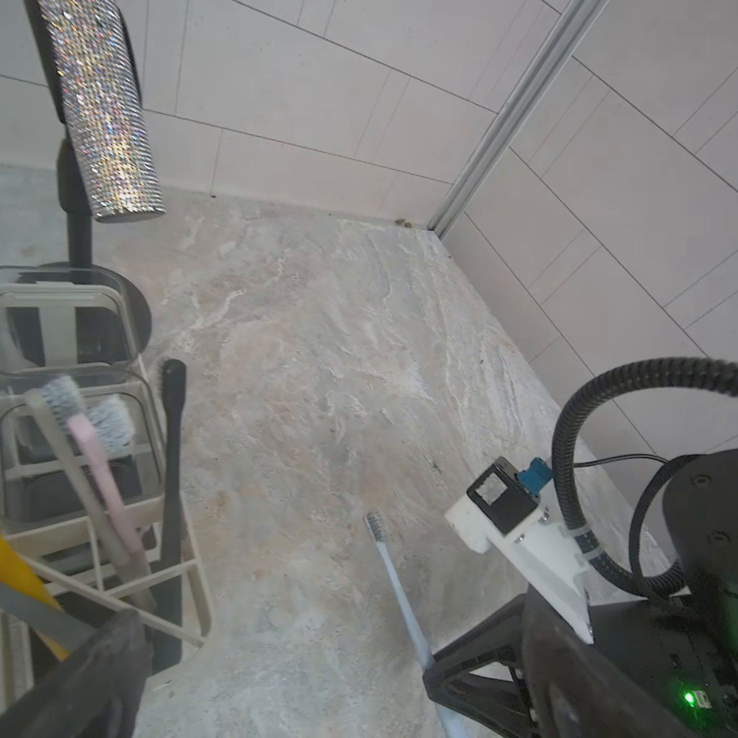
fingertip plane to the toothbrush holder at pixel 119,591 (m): 0.058
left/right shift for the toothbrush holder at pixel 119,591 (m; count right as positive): -0.092
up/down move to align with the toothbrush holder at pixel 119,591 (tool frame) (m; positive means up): -0.064
